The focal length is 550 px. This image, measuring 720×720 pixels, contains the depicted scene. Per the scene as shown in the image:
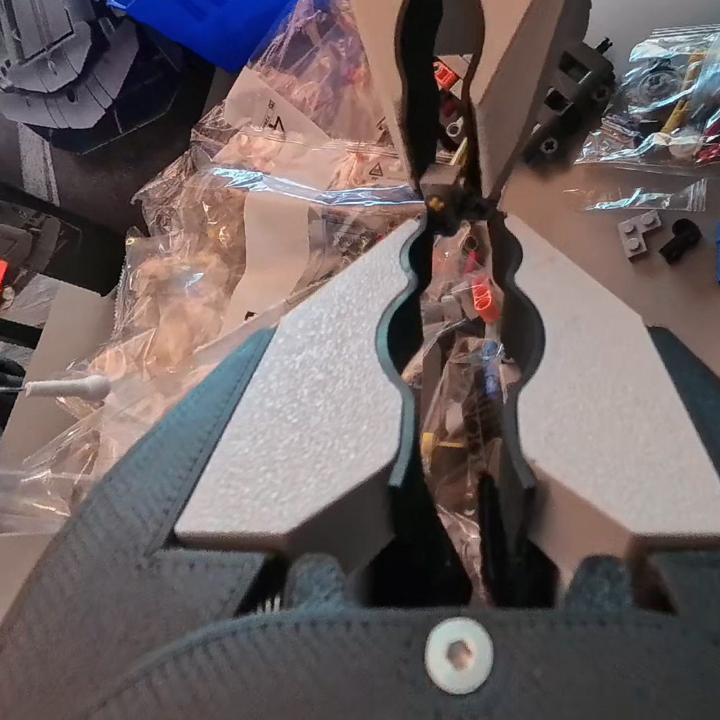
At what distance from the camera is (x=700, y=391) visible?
0.245 feet

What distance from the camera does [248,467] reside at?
77mm

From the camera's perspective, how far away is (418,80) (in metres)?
0.133

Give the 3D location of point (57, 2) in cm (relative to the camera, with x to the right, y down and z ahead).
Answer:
(-22.5, -27.6, 43.1)

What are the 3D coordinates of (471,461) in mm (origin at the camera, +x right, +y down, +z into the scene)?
(43, 36, 205)

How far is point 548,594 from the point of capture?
181 mm

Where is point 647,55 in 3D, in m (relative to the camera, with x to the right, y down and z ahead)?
(0.126, -0.134, 0.203)

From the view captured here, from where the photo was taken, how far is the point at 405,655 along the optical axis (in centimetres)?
5.4

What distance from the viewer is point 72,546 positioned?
73 millimetres

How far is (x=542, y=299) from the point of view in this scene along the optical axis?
9.6 cm

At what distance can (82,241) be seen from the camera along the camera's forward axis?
0.460 m

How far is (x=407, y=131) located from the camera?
133 millimetres
